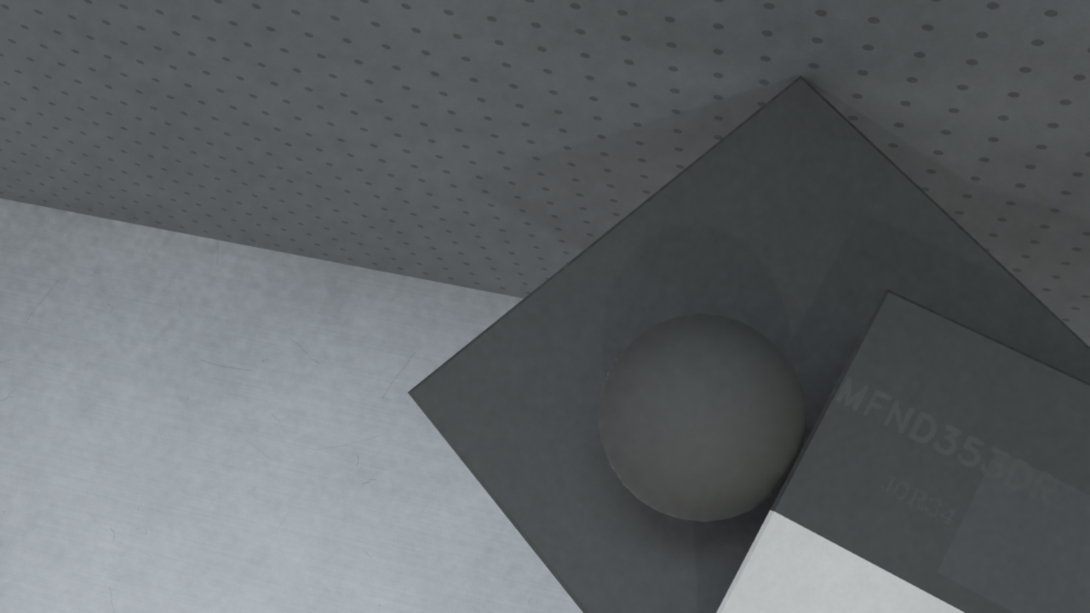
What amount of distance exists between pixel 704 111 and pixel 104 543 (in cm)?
31.3

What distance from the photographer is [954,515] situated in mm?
221

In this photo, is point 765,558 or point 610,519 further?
point 610,519

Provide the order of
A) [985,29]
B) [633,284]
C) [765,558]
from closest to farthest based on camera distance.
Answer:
[765,558], [985,29], [633,284]

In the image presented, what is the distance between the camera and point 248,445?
49.7 cm

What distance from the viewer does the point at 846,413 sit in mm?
230

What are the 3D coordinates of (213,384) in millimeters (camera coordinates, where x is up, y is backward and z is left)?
(-32, -508, 135)

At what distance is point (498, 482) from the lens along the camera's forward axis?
26.2 cm

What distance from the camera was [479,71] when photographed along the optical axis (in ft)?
1.060

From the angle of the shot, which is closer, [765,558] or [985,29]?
[765,558]

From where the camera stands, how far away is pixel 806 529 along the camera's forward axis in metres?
0.224

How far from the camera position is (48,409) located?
514 millimetres

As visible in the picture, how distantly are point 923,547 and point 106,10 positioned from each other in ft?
0.841

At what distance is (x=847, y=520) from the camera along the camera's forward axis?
0.223 meters

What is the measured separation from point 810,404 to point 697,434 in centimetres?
4.7

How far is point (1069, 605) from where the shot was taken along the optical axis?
0.214 metres

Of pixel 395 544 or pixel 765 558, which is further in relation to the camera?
pixel 395 544

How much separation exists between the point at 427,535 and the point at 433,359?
0.070 metres

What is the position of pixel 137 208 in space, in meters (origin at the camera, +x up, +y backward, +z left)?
(0.041, -0.514, 0.168)

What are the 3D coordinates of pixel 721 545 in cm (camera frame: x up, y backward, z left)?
(-4.8, -25.2, -3.6)

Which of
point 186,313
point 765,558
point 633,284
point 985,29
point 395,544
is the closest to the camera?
point 765,558

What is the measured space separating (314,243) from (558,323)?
249 millimetres

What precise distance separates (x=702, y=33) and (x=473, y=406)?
0.321 feet
